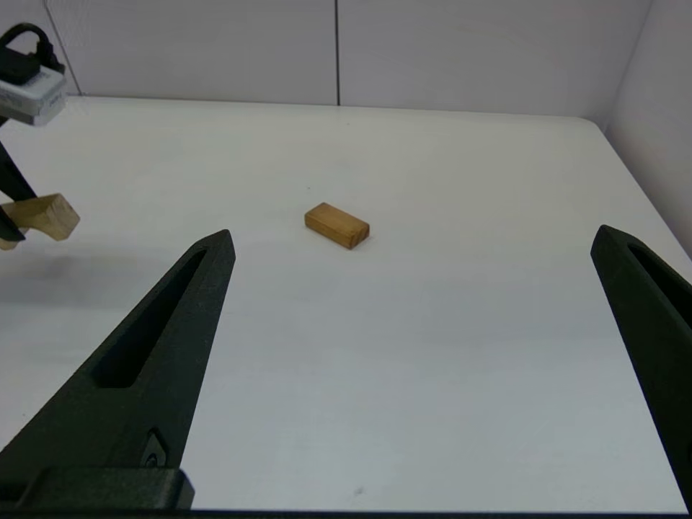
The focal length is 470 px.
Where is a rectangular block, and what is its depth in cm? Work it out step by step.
Pixel: (327, 218)
Opposite edges: (308, 211), (364, 239)
Size in pixels = sqrt((364 - 308)**2 + (239 - 211)**2) = 63 px
Real size ~ 6.0 cm
Distance from the camera = focal length * real size / size in pixels = 470 * 6.0 / 63 = 44.8 cm
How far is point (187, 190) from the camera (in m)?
0.508
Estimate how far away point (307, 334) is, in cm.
36.1
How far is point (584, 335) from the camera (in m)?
0.365
